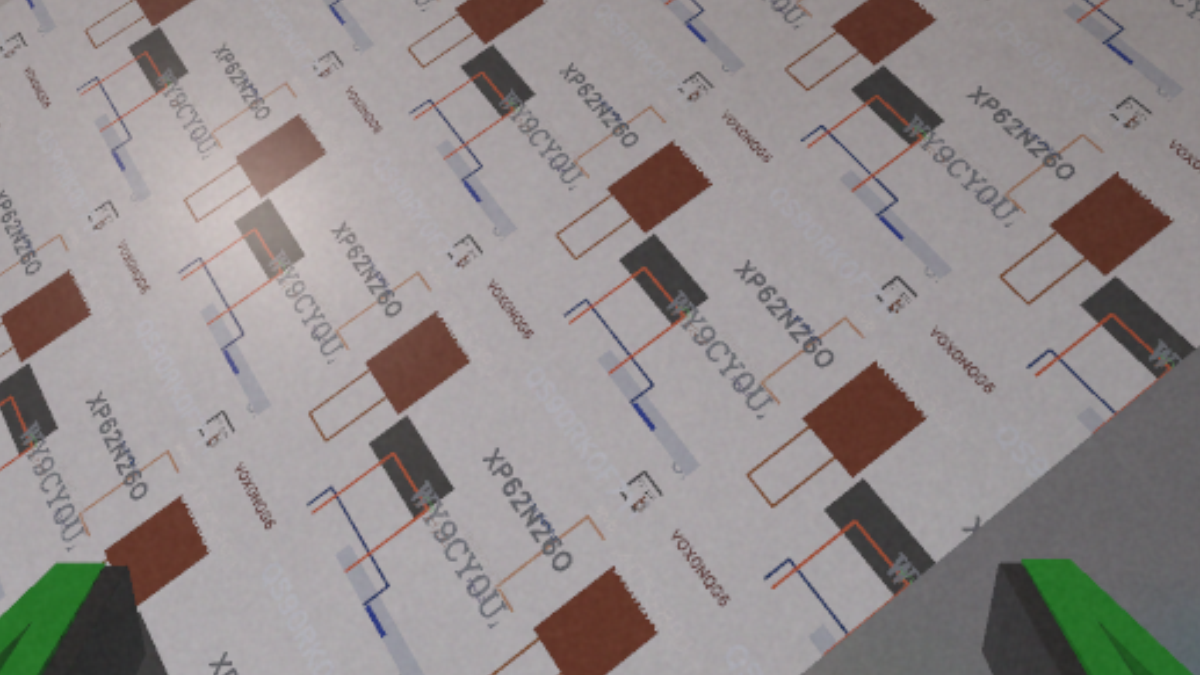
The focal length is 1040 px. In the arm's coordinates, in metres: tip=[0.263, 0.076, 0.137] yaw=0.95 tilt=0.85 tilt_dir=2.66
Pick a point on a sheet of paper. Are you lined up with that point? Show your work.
Sheet of paper: at (551, 219)
Where the gripper would land, going straight down: (637, 639)
Gap right in the image ≈ -0.013 m
Gap up in the image ≈ 0.072 m
Image right, in the arm's axes = (cos(yaw), sin(yaw)) = (cos(0.95), sin(0.95)) = (0.582, 0.813)
Image up, in the arm's axes = (-sin(yaw), cos(yaw)) = (-0.813, 0.582)
Move = gap right * image right + gap up * image up = -0.013 * (0.582, 0.813) + 0.072 * (-0.813, 0.582) = (-0.066, 0.031) m
Goal = tip + move = (0.263, 0.076) + (-0.066, 0.031) = (0.197, 0.107) m
Distance to move = sqrt((-0.066)^2 + 0.031^2) = 0.073 m
Lined up (within 0.02 m)? 0.073 >= 0.02, so no
